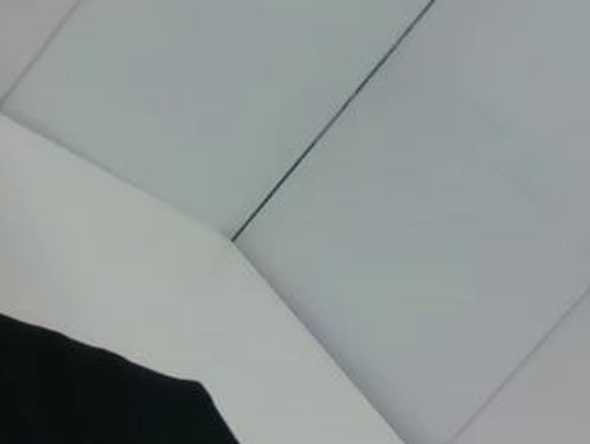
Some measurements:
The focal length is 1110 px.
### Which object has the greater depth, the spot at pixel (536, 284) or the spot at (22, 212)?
The spot at pixel (536, 284) is farther.

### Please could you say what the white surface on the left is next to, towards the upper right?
The white surface is next to the pale grey panels.

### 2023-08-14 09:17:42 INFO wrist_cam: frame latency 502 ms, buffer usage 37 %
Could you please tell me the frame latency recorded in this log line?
The frame latency recorded is 502 ms.

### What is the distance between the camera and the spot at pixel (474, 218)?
Somewhere near 4.1 ft.

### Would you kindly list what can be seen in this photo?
There are pale grey and white panels, a thin dark line, some fainter seams and a black shape.

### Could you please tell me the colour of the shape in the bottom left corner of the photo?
The shape in the bottom left corner is black.

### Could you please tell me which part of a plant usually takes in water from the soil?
The roots

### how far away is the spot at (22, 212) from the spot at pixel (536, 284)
About 1.8 ft apart.

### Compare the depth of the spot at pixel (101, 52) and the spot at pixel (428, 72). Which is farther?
The spot at pixel (428, 72) is further away.

